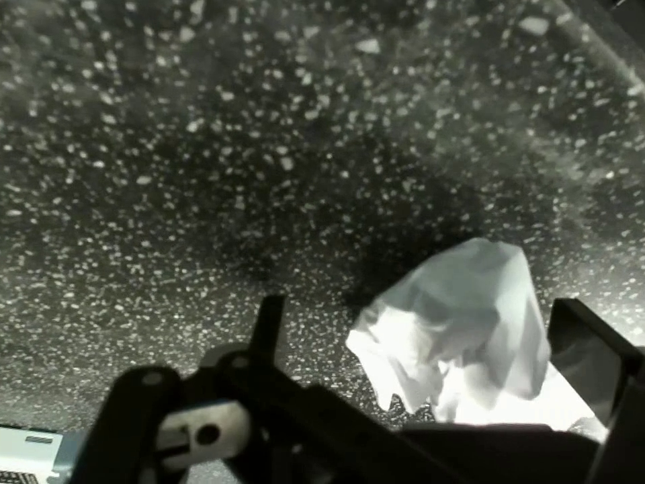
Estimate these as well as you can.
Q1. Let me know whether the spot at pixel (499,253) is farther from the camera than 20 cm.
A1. No

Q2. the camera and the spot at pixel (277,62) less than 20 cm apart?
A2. Yes

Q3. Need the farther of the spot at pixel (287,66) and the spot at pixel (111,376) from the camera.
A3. I'd go with the spot at pixel (111,376).

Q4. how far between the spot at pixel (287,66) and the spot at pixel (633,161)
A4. They're about 9.0 cm apart.

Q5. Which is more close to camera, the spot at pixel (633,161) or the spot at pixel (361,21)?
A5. Going with the spot at pixel (361,21).

